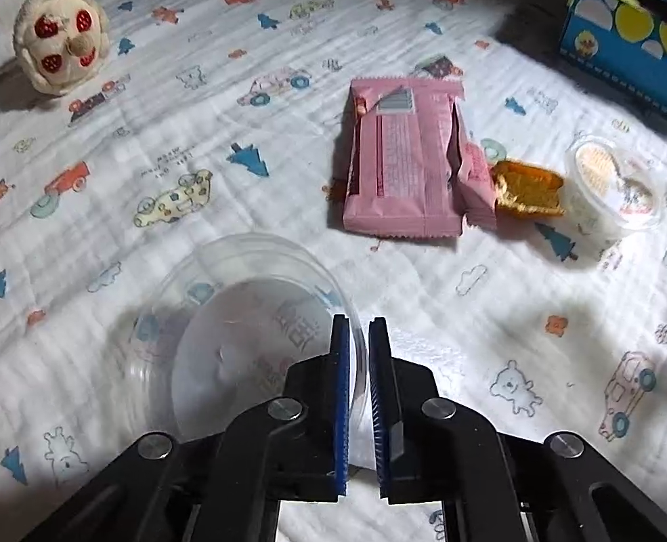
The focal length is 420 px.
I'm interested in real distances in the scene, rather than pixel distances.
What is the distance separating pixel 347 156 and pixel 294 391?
168 millimetres

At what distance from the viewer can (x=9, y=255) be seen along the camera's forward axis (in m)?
0.192

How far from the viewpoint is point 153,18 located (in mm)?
310

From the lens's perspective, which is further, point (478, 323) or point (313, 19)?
point (313, 19)

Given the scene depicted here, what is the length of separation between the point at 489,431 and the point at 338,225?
15.1 centimetres

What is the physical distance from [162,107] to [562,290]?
272mm

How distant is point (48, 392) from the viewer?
0.160 metres

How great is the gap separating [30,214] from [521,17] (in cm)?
45.8

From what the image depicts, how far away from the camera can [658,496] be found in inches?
5.37

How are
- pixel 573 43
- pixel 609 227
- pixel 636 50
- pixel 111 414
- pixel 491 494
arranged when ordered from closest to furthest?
pixel 491 494
pixel 111 414
pixel 609 227
pixel 636 50
pixel 573 43

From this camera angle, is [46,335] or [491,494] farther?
[46,335]

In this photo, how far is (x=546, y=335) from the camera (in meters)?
0.184

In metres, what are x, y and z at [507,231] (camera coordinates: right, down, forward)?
(0.094, -0.020, 0.212)

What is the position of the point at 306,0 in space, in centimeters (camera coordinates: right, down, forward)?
(-2.8, -24.7, 32.6)

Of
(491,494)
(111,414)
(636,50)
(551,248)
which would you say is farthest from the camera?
(636,50)

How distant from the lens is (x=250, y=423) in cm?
8.0

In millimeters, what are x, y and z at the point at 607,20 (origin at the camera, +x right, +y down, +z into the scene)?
(225, -199, 240)

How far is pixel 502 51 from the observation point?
0.298 meters

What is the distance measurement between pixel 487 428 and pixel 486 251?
0.480ft

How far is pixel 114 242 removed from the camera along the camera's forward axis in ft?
0.657

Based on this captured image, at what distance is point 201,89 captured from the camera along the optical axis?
0.851 ft

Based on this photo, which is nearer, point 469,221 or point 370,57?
point 469,221

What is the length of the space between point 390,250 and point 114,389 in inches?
5.85
